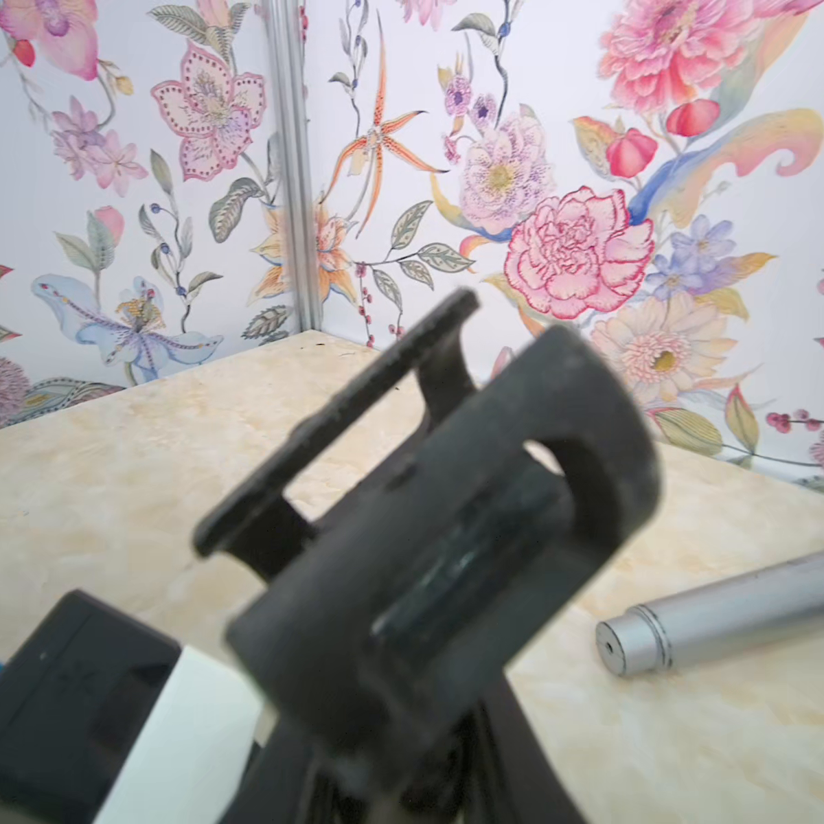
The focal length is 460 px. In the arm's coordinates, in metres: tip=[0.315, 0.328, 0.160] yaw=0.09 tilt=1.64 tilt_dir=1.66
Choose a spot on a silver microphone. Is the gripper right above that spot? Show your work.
Silver microphone: at (788, 592)
Going straight down, the gripper lands at: (401, 658)
Gap right in the image ≈ 0.219 m
Gap up in the image ≈ 0.138 m
Image right, in the arm's axes = (cos(yaw), sin(yaw)) = (cos(0.09), sin(0.09)) = (0.996, 0.090)
Image up, in the arm's axes = (-sin(yaw), cos(yaw)) = (-0.090, 0.996)
Move = gap right × image right + gap up × image up = 0.219 × (0.996, 0.090) + 0.138 × (-0.090, 0.996) = (0.206, 0.157) m
Goal = tip + move = (0.315, 0.328) + (0.206, 0.157) = (0.521, 0.485) m
Distance to move = √(0.206² + 0.157²) = 0.259 m
Lined up (within 0.02 m)? 0.259 ≥ 0.02, so no
